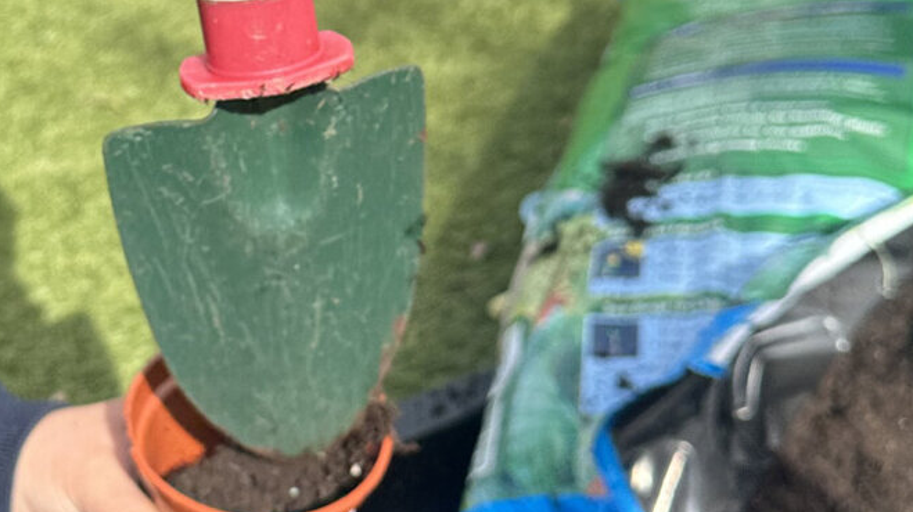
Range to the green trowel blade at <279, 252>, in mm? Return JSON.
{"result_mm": 551}
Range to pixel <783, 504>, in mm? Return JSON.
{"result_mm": 770}
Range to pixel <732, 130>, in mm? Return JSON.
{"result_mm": 805}
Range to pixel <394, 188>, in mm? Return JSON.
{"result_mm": 565}
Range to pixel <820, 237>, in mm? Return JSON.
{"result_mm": 751}
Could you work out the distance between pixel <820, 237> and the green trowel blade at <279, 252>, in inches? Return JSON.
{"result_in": 11}
